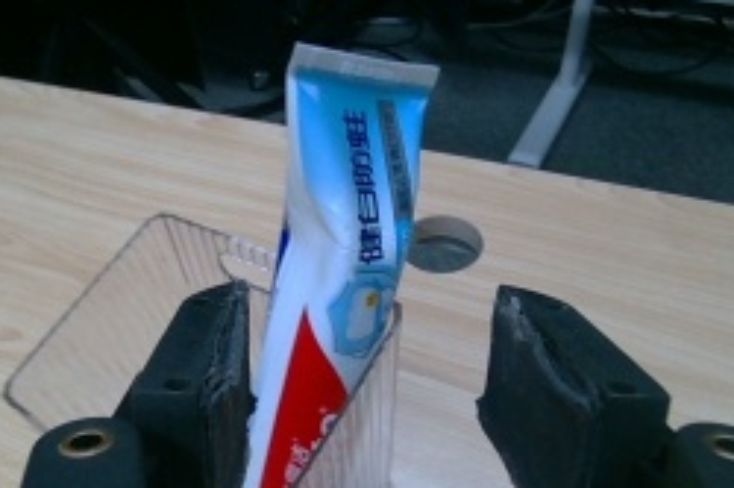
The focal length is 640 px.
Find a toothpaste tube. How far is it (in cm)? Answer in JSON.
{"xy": [356, 98], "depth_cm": 17.7}
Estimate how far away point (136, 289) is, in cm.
25.2
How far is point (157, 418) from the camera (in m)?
0.074
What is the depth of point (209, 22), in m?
1.688
